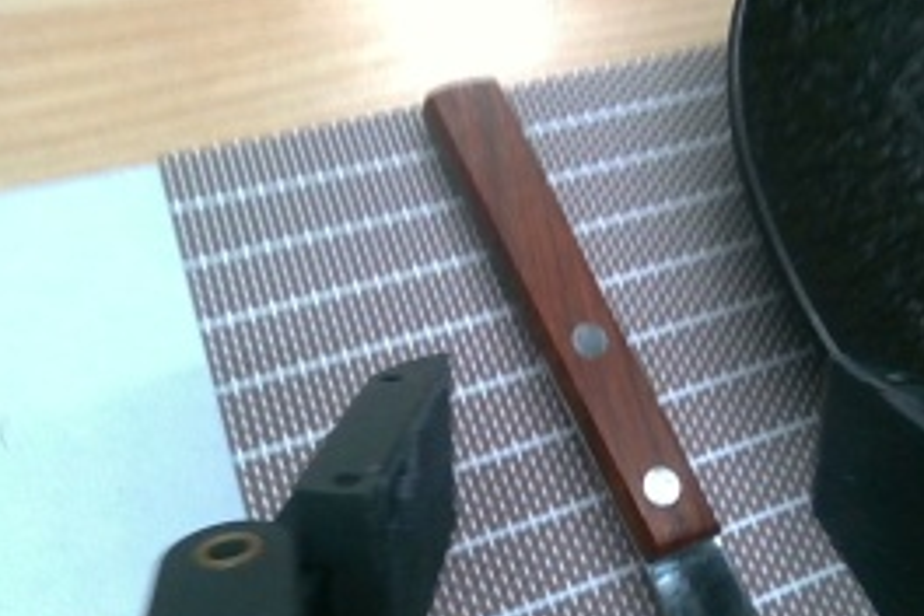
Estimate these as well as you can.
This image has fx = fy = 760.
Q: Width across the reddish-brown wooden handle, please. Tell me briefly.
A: Something like 0.5in.
